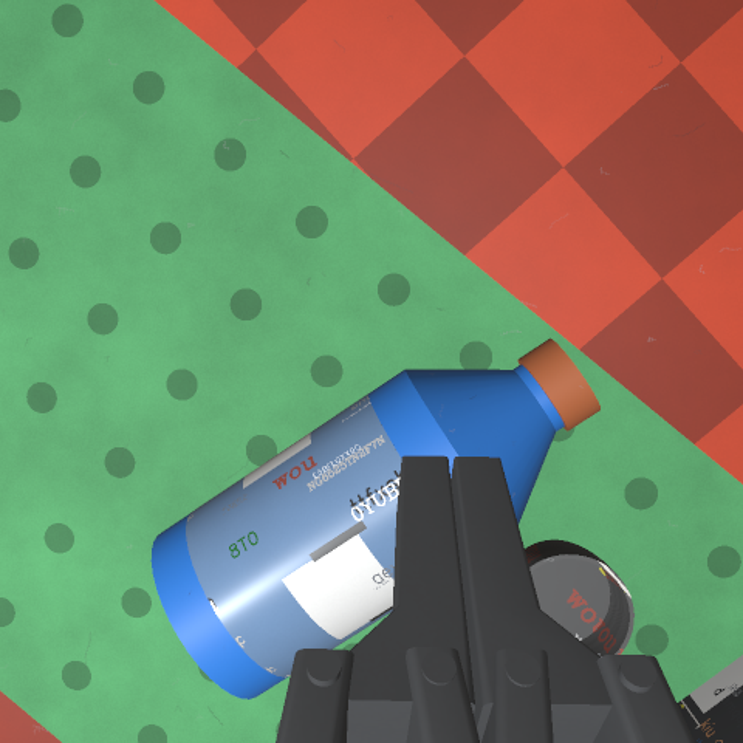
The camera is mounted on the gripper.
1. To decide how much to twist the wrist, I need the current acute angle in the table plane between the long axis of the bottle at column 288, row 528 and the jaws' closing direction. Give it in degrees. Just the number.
35
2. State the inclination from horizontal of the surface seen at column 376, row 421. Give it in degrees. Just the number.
51
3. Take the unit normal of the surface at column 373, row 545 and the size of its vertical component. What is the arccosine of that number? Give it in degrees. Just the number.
7
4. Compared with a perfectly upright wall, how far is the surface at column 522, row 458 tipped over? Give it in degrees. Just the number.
48
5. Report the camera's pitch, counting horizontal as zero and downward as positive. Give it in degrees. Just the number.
85
